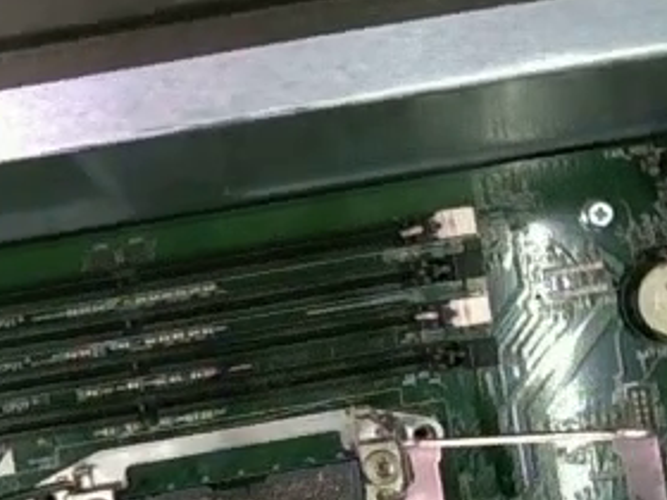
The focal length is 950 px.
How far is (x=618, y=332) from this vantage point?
9.60 inches

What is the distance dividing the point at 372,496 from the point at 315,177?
7.9cm

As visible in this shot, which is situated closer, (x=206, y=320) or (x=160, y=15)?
(x=160, y=15)

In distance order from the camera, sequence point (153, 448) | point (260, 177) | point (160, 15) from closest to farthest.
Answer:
1. point (160, 15)
2. point (260, 177)
3. point (153, 448)

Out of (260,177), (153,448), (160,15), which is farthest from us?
(153,448)

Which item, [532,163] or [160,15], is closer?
[160,15]

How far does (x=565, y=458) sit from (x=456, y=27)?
0.175 meters

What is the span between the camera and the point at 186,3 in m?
0.083

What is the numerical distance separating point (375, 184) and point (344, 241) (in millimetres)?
16

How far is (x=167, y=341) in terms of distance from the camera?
8.96 inches

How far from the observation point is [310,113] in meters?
0.087

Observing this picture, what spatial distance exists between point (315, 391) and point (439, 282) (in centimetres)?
4.0

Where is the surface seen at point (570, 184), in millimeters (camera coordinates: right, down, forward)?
(59, -16, 245)

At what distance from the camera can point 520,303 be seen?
0.241 meters

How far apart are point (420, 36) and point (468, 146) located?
0.132 meters

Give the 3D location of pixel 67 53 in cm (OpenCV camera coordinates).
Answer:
(-2.3, -1.7, 8.2)

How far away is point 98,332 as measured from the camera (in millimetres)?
225

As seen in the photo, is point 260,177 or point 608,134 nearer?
point 260,177

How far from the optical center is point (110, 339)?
226 millimetres

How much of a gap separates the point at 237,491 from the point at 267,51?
0.161 m

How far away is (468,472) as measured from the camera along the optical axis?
0.775 feet

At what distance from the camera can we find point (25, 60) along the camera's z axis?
8.2cm

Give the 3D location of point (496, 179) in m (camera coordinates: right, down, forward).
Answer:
(0.040, -0.017, 0.243)
